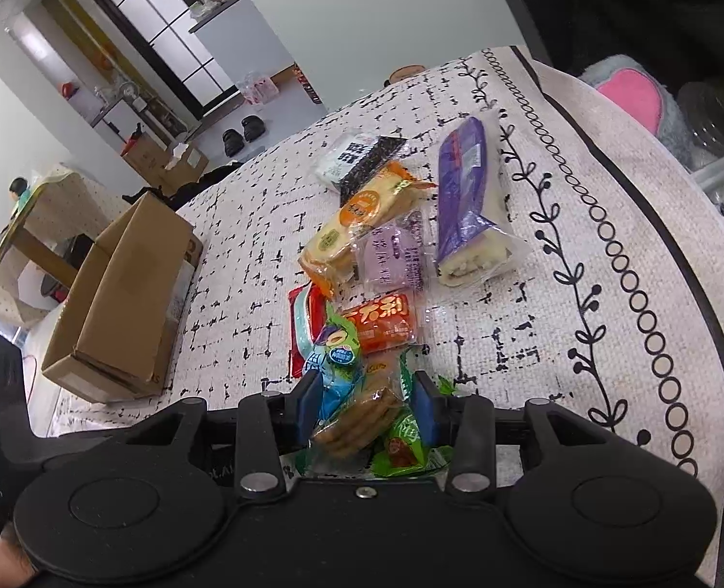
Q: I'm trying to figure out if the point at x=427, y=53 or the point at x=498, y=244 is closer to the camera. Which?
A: The point at x=498, y=244.
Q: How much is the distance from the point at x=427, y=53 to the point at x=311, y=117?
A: 0.683 metres.
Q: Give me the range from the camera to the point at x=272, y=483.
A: 0.056 metres.
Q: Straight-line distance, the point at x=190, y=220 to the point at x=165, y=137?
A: 2.881 metres.
